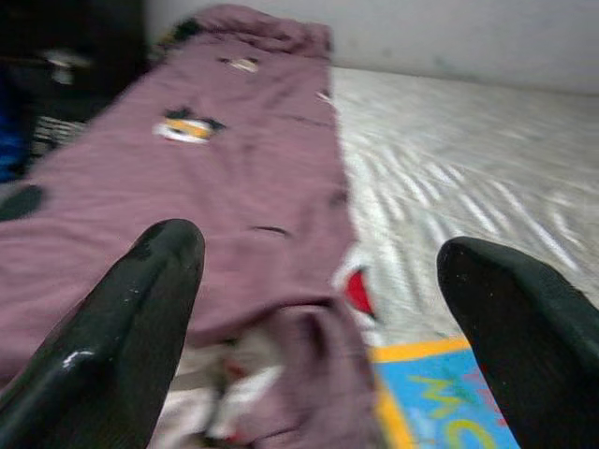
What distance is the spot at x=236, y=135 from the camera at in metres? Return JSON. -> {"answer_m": 0.596}
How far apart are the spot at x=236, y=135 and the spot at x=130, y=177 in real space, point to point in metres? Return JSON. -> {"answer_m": 0.193}
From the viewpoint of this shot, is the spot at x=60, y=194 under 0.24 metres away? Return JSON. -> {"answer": false}
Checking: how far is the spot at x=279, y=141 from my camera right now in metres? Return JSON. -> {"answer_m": 0.585}
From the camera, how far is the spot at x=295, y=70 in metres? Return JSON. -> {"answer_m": 0.955}
